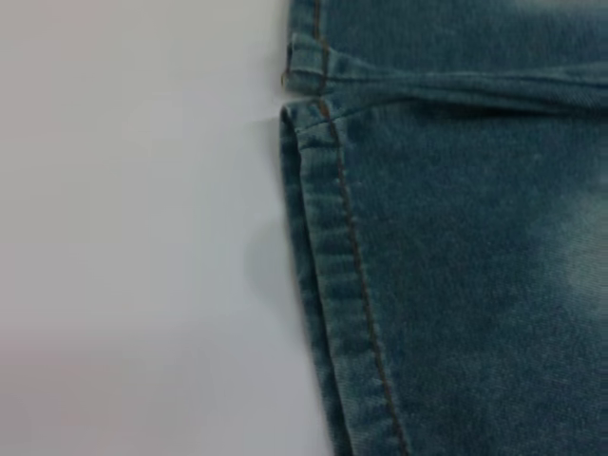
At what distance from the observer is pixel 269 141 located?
0.206 m

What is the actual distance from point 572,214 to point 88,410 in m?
0.157

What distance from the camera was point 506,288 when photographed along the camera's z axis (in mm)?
171

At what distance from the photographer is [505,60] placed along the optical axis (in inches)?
8.05

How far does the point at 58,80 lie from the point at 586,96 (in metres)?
0.190

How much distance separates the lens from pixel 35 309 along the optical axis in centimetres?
18.2

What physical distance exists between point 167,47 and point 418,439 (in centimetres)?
16.8

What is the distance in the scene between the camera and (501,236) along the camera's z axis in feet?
0.584

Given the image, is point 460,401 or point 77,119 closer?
point 460,401

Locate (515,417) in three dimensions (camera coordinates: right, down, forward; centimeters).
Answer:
(5.8, 5.0, 15.5)

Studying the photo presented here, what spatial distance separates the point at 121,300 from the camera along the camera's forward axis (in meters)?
0.185

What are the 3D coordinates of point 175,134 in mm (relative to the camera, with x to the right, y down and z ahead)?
(-44, -35, 211)

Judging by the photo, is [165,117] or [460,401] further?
[165,117]

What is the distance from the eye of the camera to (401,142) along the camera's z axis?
0.192 m

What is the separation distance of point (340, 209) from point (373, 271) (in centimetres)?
2.3

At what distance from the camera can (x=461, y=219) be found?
18.0 centimetres

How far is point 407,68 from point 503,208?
0.061 m

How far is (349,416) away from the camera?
0.525 ft

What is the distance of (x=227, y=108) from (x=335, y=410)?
0.114 meters

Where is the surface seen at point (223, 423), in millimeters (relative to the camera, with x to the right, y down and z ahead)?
(-21, 55, 166)
